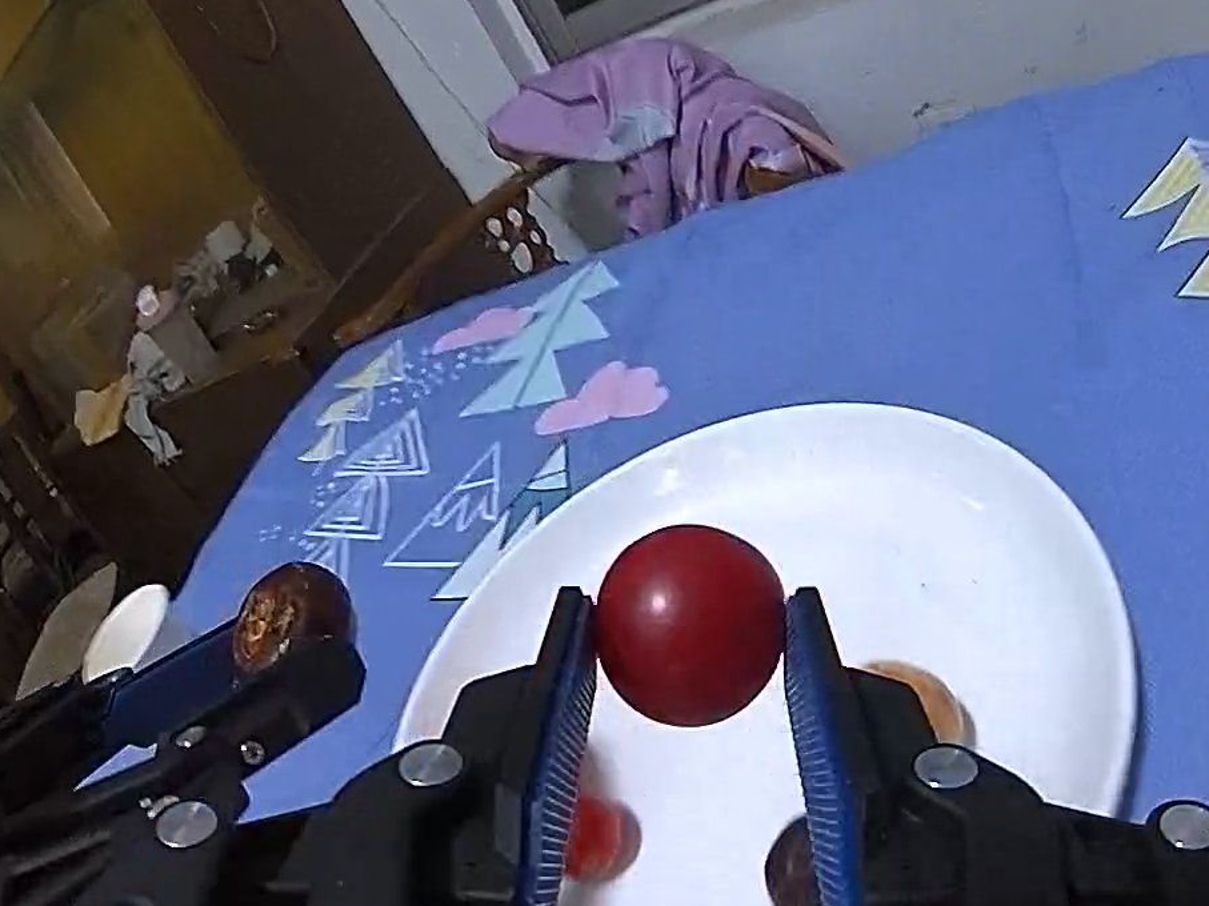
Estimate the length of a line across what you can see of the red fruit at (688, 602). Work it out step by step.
Physical size ≈ 3.1 cm
Edge pixels: (688, 525), (688, 725)
Apparent size = 725 − 525 = 200 px
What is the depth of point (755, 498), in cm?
33.1
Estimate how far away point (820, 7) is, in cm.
118.0
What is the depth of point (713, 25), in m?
1.26
